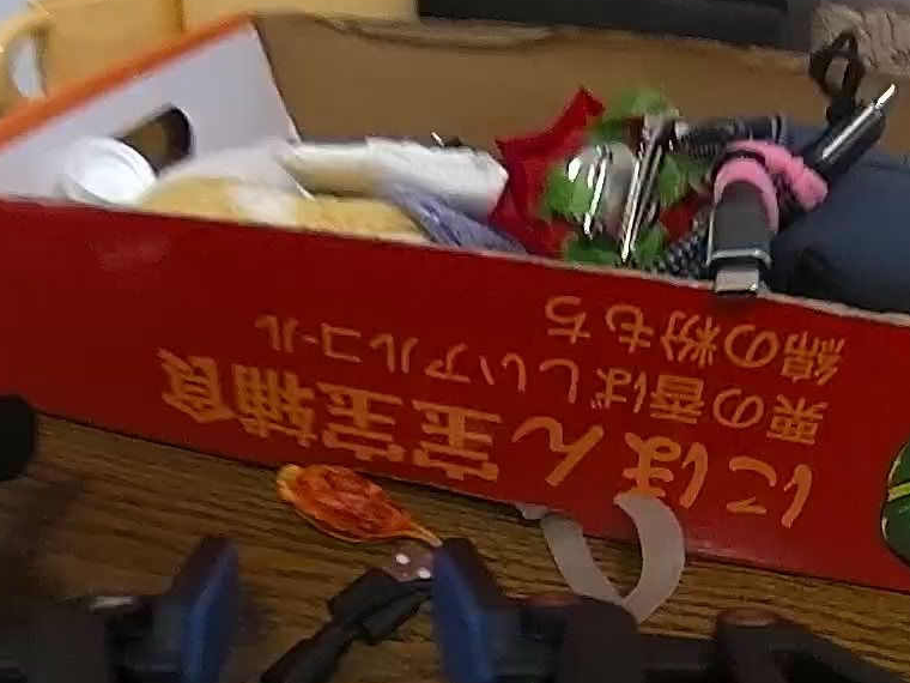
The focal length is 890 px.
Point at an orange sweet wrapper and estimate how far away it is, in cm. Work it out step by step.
Position in the image: (350, 508)
Edge pixels: (280, 469), (404, 538)
Span in pixels = sqrt((404 - 280)**2 + (538 - 469)**2) = 142 px
Real span ~ 3.3 cm
Distance = focal length * real span / span in pixels = 890 * 3.3 / 142 = 20.7 cm
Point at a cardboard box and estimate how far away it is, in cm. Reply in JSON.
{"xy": [503, 379], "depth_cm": 18.3}
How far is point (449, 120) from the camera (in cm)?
39.5
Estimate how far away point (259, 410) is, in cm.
21.5
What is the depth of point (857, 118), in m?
0.175
